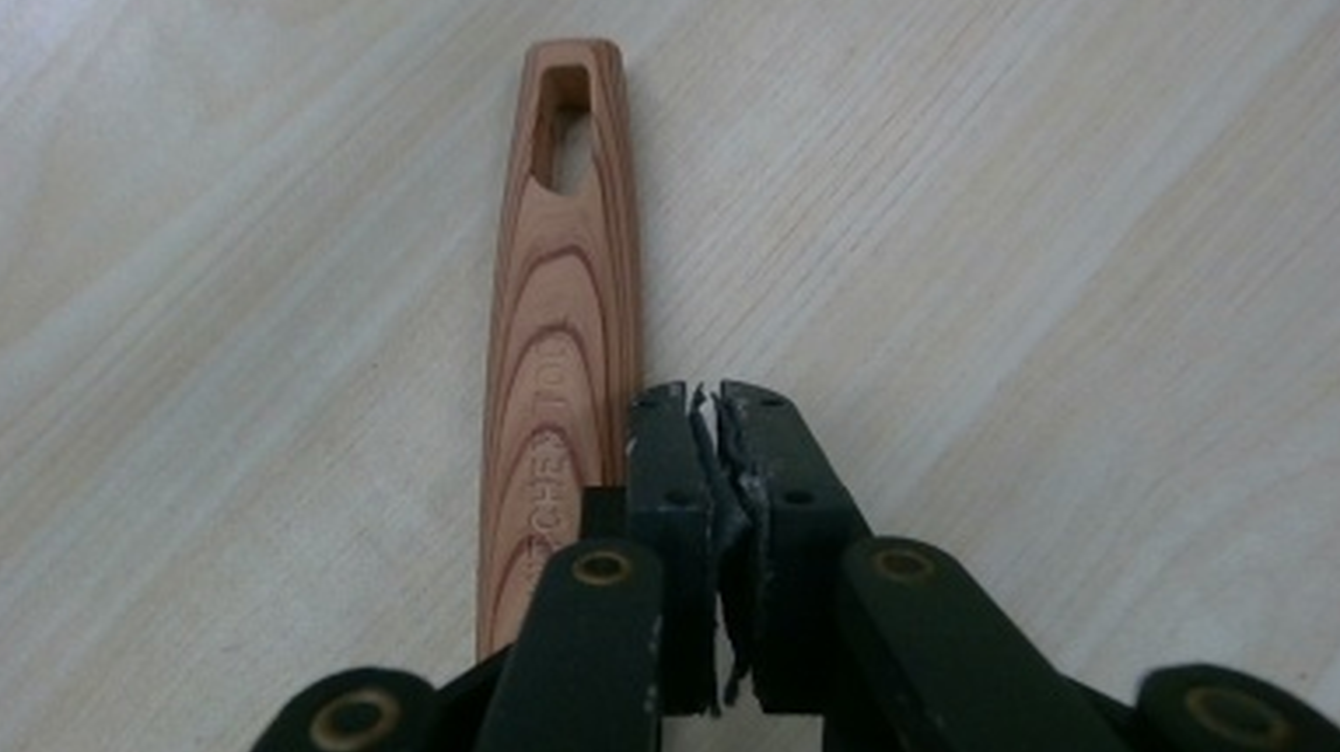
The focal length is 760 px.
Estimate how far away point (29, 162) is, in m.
0.137
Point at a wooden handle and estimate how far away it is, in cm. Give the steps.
Position in the image: (558, 323)
Edges: (491, 344), (642, 354)
Size in pixels = sqrt((642 - 491)^2 + (354 - 344)^2) = 151 px
Actual size: about 2.2 cm
Depth = focal length * actual size / size in pixels = 760 * 2.2 / 151 = 11.1 cm
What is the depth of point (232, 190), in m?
0.134
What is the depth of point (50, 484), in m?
0.129
